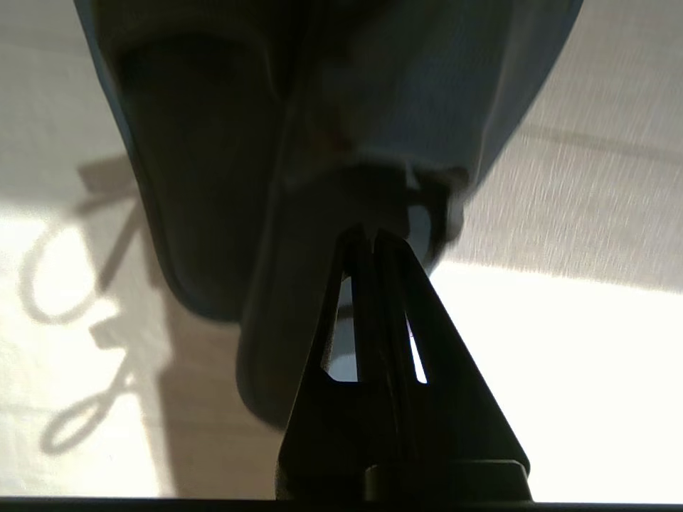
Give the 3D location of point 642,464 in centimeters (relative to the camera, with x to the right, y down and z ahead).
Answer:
(20.3, 14.1, 31.0)

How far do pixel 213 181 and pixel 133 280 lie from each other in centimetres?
7.3

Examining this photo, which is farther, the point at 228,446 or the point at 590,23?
the point at 228,446

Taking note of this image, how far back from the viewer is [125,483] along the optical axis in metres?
0.273

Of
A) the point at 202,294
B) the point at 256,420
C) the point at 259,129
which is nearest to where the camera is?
the point at 259,129

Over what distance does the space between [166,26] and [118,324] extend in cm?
14.6

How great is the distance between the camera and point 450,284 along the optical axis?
24.4cm

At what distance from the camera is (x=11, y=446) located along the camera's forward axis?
25.6 centimetres

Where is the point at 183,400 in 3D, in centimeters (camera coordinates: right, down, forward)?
(-8.9, 8.1, 25.6)

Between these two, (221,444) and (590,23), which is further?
(221,444)

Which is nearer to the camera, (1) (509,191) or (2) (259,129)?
(2) (259,129)

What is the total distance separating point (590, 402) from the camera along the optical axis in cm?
28.4

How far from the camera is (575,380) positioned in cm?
27.7

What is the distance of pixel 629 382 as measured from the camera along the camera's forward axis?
281 mm

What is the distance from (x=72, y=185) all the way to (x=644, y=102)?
269 millimetres

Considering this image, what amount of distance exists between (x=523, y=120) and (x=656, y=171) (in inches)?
3.07

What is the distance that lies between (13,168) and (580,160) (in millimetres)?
264

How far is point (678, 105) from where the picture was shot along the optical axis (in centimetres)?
22.0

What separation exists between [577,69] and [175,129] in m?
0.180

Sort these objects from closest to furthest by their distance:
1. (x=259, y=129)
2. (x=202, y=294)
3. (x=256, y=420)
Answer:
1. (x=259, y=129)
2. (x=202, y=294)
3. (x=256, y=420)

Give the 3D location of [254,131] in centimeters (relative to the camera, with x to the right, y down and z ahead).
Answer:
(-3.6, -5.1, 18.8)

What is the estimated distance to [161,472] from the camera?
0.273m

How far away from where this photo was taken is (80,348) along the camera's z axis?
0.238 m
